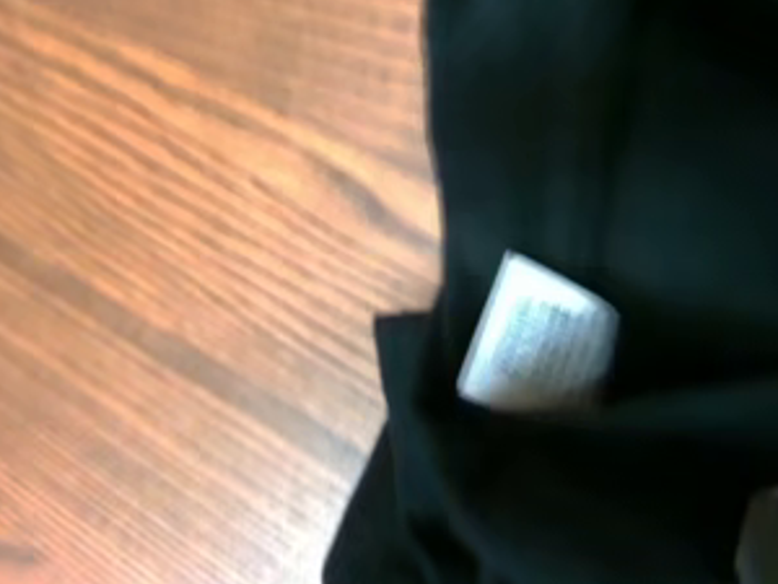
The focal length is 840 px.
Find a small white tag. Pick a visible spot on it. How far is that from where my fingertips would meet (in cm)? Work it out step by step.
Where the fingertips would meet: at (356, 529), depth: about 9.5 cm
Small white tag: at (540, 349), depth: about 19.6 cm
Ahead = object depth - fingertip depth = 19.6 - 9.5 = 10.1 cm
Right of the fingertips: about 4.3 cm
Down from the fingertips: about -0.5 cm
Straight-line distance = sqrt(ahead^2 + right^2 + down^2) = sqrt(10.1^2 + 4.3^2 + (-0.5)^2) = 11.0 cm
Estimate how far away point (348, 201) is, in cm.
22.7
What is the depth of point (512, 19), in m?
0.20
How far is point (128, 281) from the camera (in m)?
0.25
